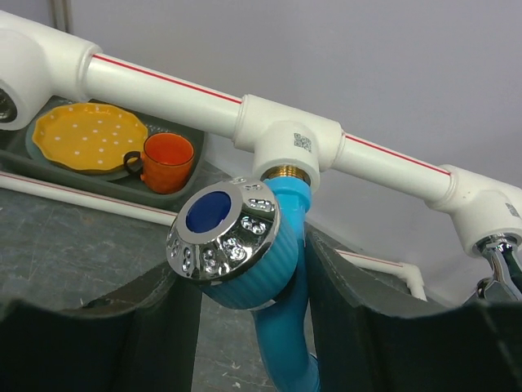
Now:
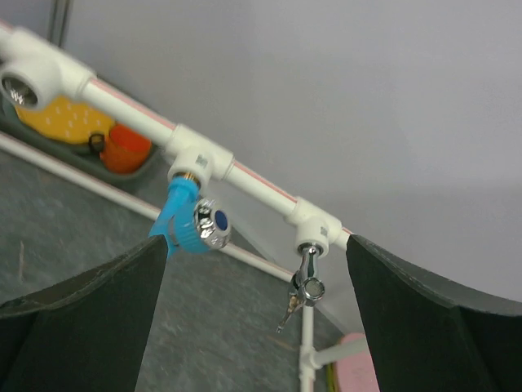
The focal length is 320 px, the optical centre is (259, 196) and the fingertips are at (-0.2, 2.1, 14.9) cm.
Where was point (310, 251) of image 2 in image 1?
[500, 247]
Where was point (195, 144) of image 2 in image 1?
[281, 119]
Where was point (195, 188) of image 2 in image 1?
[304, 188]
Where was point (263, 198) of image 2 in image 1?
[399, 180]
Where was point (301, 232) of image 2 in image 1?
[472, 220]
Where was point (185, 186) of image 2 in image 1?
[288, 190]
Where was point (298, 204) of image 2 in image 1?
[454, 177]
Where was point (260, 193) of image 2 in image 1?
[395, 174]
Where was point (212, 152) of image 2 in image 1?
[310, 124]
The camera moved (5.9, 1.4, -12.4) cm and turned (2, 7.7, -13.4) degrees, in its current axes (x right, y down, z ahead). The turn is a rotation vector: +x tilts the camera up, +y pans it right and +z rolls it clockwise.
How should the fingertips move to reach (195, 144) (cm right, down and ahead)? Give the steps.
Match in image 1: (281, 119)
Lens distortion: small
With the camera's turn undone = (281, 119) rotated by (-2, -7.7, 13.4) degrees = (254, 133)
Disparity in x = 254 - 195 = 59 px
Pixels from centre = 254 - 259 = -5 px
Depth = (focal length * move right - pixels from centre * move ahead) / disparity = (320 * 5.9 - (-5) * (-12.4)) / 59 = (1888 - 62) / 59 = 1826 / 59 = 30.9 cm
Right of the camera = (x - centre x) * depth / focal length = (195 - 259) * 30.9 / 320 = -6.2 cm
Down from the camera = (y - centre y) * depth / focal length = (144 - 196) * 30.9 / 320 = -5.0 cm
From the fingertips = (right, down, depth) - fingertips = (-6.2, -5.0, 30.9) - (-0.2, 2.1, 14.9) = (-6.0, -7.1, 16.0) cm
Between the fingers? no
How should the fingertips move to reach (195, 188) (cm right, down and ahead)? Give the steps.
Match in image 1: (304, 188)
Lens distortion: small
With the camera's turn undone = (304, 188) rotated by (-2, -7.7, 13.4) degrees = (260, 205)
Disparity in x = 260 - 195 = 65 px
Pixels from centre = 260 - 259 = 1 px
Depth = (focal length * move right - pixels from centre * move ahead) / disparity = (320 * 5.9 - 1 * (-12.4)) / 65 = (1888 - (-12.4)) / 65 = 1900.4 / 65 = 29.2 cm
Right of the camera = (x - centre x) * depth / focal length = (195 - 259) * 29.2 / 320 = -5.8 cm
Down from the camera = (y - centre y) * depth / focal length = (188 - 196) * 29.2 / 320 = -0.7 cm
From the fingertips = (right, down, depth) - fingertips = (-5.8, -0.7, 29.2) - (-0.2, 2.1, 14.9) = (-5.6, -2.8, 14.3) cm
Between the fingers? no
